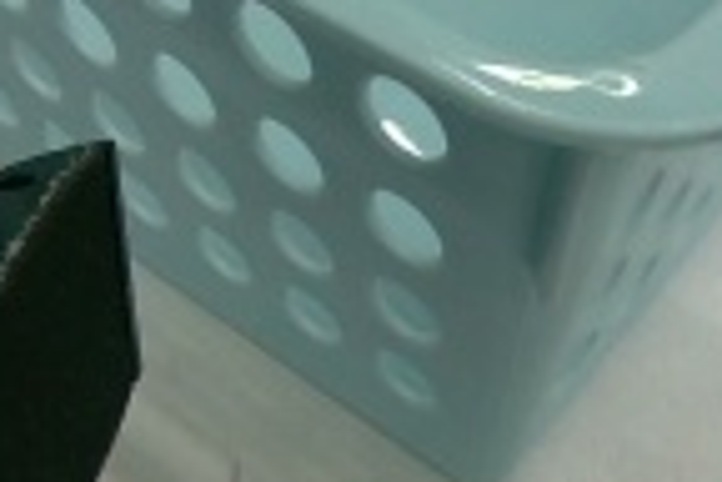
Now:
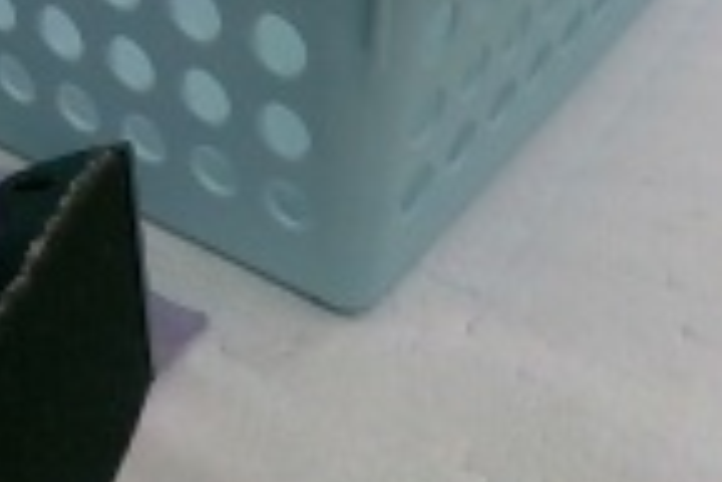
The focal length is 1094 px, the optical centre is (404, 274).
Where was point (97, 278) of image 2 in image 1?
on the gripper
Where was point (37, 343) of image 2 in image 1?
on the gripper
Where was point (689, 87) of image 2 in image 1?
out of view
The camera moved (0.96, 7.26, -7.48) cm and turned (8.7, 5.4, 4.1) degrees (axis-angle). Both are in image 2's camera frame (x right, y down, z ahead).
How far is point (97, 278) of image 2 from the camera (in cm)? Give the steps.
Same point in image 1: it moves with the camera, so can't triangulate
Depth ≈ 9.7 cm
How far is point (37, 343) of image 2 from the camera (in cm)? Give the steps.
Same point in image 1: it moves with the camera, so can't triangulate
Depth ≈ 8.4 cm
